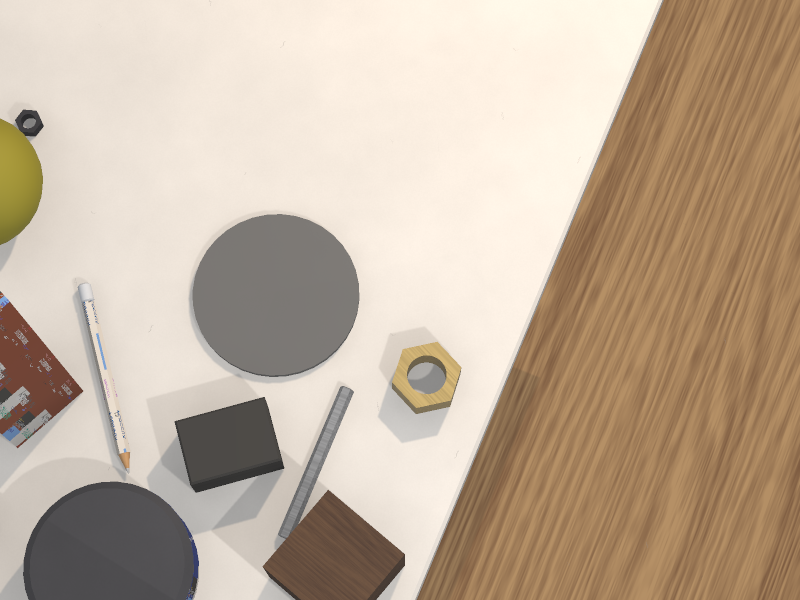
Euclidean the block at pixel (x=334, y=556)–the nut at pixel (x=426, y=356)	123mm
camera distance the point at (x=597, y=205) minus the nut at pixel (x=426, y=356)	801mm
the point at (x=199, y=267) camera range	985mm
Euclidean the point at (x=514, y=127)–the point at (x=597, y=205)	764mm
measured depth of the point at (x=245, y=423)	939mm
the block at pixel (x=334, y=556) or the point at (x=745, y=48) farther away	the point at (x=745, y=48)
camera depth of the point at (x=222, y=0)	1028mm
